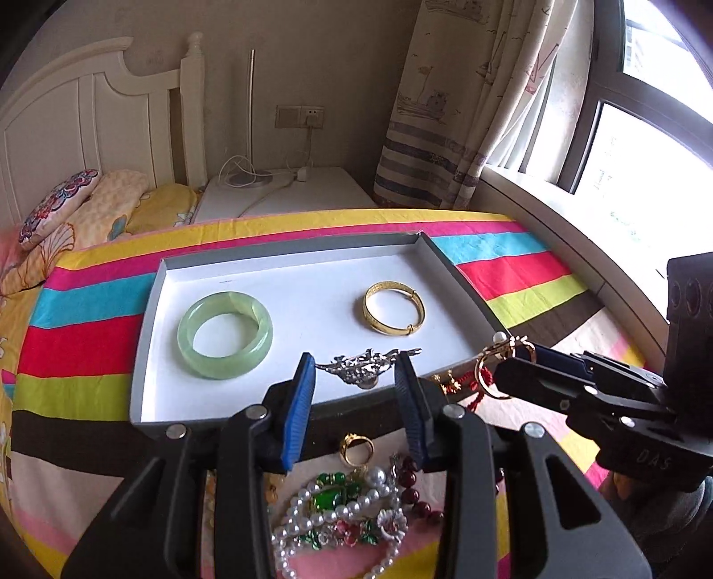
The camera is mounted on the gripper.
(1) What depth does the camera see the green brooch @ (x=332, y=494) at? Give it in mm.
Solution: About 130 millimeters.
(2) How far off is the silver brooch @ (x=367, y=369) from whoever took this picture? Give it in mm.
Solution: About 138 millimeters.
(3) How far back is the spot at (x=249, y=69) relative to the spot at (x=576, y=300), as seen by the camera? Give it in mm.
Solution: About 268 millimeters.
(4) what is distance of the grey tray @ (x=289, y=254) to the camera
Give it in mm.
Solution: About 274 millimeters.
